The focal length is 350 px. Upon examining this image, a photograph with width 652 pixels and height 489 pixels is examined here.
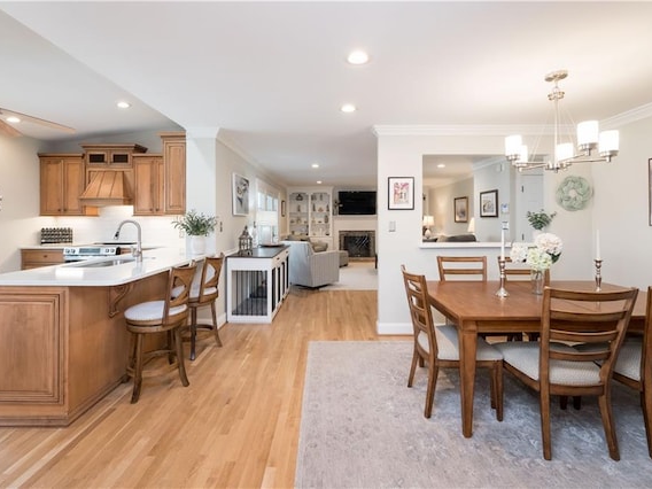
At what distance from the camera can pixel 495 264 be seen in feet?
13.4

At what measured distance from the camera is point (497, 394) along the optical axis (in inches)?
87.2

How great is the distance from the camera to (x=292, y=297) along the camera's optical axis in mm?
5969

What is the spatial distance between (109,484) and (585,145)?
3243 millimetres

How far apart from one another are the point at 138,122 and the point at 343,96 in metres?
3.20

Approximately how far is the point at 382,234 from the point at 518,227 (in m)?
3.12

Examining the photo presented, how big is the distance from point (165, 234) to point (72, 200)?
140cm

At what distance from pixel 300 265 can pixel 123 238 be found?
295 centimetres

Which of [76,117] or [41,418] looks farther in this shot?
[76,117]

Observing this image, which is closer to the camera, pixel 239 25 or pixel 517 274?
pixel 239 25

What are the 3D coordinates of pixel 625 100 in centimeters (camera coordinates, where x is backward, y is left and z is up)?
(-311, -266, 128)

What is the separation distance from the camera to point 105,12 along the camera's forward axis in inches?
70.2

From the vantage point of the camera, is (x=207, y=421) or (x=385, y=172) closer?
(x=207, y=421)

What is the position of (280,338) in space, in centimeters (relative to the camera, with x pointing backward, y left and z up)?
(-387, 50, -104)

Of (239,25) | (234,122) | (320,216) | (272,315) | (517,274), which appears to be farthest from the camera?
(320,216)

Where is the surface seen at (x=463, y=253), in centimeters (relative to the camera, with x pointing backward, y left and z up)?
(-404, -158, -10)

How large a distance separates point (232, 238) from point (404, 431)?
11.6 feet

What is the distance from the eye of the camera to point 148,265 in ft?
9.54

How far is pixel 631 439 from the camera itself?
6.61ft

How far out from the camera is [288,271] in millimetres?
6809

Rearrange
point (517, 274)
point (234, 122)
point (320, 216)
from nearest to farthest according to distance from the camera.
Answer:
point (517, 274) → point (234, 122) → point (320, 216)

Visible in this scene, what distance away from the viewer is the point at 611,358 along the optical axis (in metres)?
1.82

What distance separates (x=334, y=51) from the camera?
7.16 ft
